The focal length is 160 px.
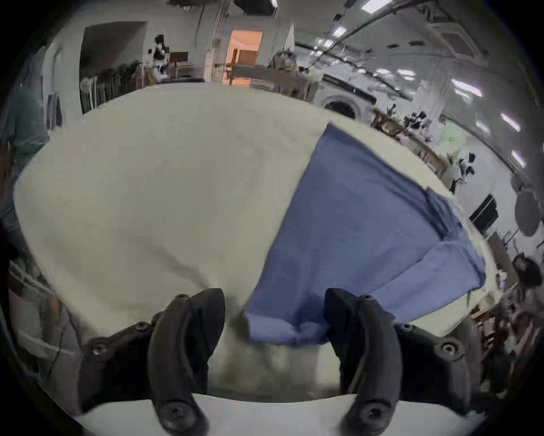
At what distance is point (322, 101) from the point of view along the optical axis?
1196 millimetres

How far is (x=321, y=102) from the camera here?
1.206 meters
